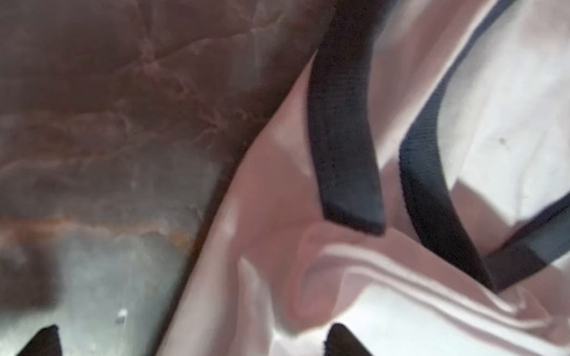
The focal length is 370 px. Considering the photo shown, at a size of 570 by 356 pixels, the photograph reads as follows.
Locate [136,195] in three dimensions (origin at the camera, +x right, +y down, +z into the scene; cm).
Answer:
(-4.4, 0.5, 10.3)

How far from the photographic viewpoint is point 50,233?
0.300 ft

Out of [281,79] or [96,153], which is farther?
[281,79]

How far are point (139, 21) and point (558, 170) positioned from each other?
0.669ft

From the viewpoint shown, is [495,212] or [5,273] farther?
[495,212]

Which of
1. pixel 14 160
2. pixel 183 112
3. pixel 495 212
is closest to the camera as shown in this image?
pixel 14 160

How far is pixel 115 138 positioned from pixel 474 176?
14.7 cm

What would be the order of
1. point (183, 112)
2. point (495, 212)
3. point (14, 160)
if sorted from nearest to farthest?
1. point (14, 160)
2. point (183, 112)
3. point (495, 212)

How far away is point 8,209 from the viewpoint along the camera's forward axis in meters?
0.084

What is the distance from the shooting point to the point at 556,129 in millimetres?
199

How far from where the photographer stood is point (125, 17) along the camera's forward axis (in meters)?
0.089

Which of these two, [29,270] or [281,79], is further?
[281,79]

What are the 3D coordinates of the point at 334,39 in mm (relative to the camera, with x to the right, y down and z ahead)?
(15, -42, 122)

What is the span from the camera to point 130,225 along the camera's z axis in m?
0.104

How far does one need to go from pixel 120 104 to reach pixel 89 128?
1.1cm

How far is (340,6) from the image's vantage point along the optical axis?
0.412 ft

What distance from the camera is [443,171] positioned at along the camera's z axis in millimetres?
160

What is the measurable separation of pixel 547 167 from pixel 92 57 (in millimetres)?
205

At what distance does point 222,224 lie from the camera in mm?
116

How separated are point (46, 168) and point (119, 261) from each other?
0.035 metres

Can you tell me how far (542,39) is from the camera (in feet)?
0.561

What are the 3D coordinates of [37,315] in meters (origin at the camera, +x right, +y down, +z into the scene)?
(-0.070, 0.037, 0.095)

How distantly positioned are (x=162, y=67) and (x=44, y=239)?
5.6 cm
